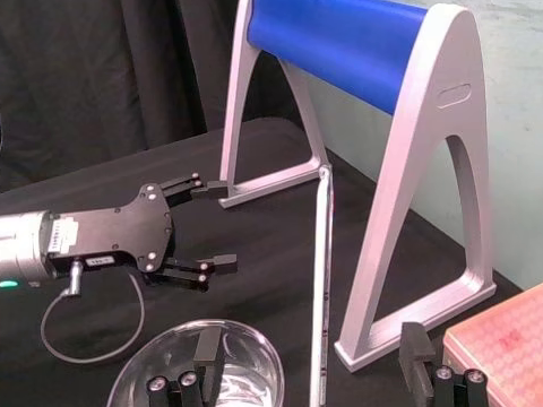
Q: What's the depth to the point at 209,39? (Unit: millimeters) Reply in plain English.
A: The depth of the point at 209,39 is 865 millimeters.
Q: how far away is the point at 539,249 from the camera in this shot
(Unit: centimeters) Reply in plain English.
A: Looking through the camera, the point at 539,249 is about 71.1 centimeters away.
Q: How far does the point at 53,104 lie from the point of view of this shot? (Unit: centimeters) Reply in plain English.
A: Along the camera's viewing axis, the point at 53,104 is 116.9 centimeters out.
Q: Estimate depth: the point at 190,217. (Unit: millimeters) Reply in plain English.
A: From where the picture was taken, the point at 190,217 is about 581 millimeters away.
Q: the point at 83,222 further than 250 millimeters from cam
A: yes
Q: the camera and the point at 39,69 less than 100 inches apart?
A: yes
